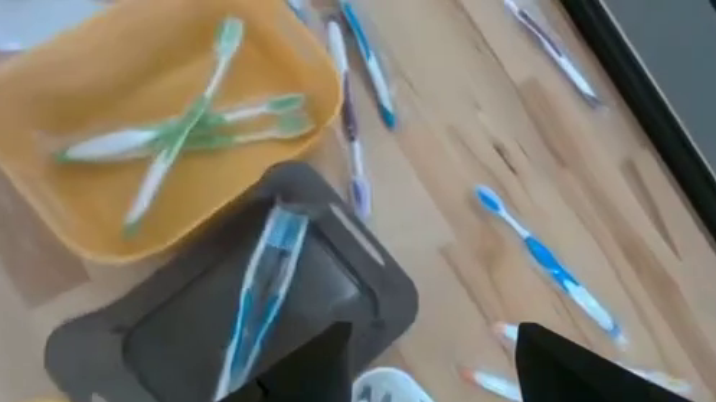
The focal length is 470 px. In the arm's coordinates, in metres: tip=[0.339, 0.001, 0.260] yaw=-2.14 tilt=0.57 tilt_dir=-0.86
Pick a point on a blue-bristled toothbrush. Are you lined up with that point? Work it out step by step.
Blue-bristled toothbrush: at (268, 273)
Spot straight below the gripper: (343, 347)
Offset right in the image ≈ -0.059 m
Offset up in the image ≈ 0.055 m
Image right, in the arm's axes = (cos(yaw), sin(yaw)) = (cos(-2.14), sin(-2.14)) = (-0.539, -0.842)
Image up, in the arm's axes = (-sin(yaw), cos(yaw)) = (0.842, -0.539)
Move = offset right × image right + offset up × image up = -0.059 × (-0.539, -0.842) + 0.055 × (0.842, -0.539) = (0.078, 0.020) m
Goal = tip + move = (0.339, 0.001) + (0.078, 0.020) = (0.417, 0.021) m
Length of the move = √(0.078² + 0.020²) = 0.081 m
Lined up (within 0.02 m)? 0.081 ≥ 0.02, so no
